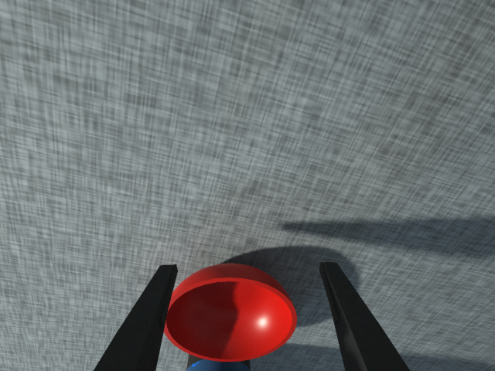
What is the distance that the fingertips are from the bowl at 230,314? Roughly is fine. Don't use digits.
=> nine centimetres
What is the distance that the fingertips are from the spot at 158,124? Roughly is fine. Don't use digits.
=> eight centimetres
What is the distance that the fingertips are from the spot at 44,27? Roughly is fine. Don't use digits.
=> thirteen centimetres
What is the distance that the fingertips are from the spot at 296,97? Roughly is fine. Don't use digits.
=> eight centimetres
